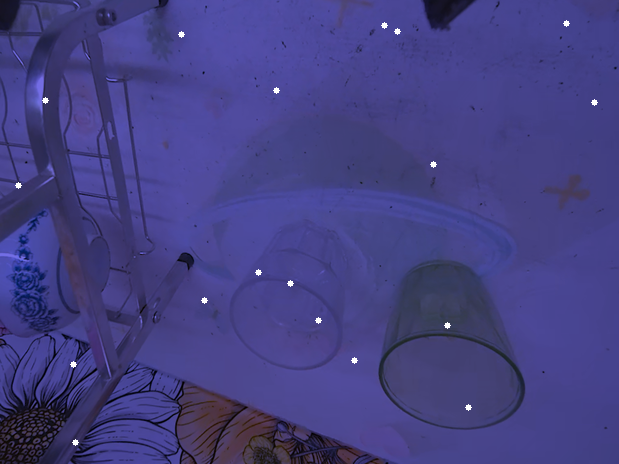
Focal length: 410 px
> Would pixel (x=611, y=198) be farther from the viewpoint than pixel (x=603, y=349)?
No
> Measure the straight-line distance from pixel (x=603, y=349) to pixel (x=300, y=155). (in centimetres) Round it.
27
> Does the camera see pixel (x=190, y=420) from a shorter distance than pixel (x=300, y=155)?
No
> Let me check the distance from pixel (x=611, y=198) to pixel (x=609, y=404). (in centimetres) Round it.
18
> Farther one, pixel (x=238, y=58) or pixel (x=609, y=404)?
pixel (x=609, y=404)
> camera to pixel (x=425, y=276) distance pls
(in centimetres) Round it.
34
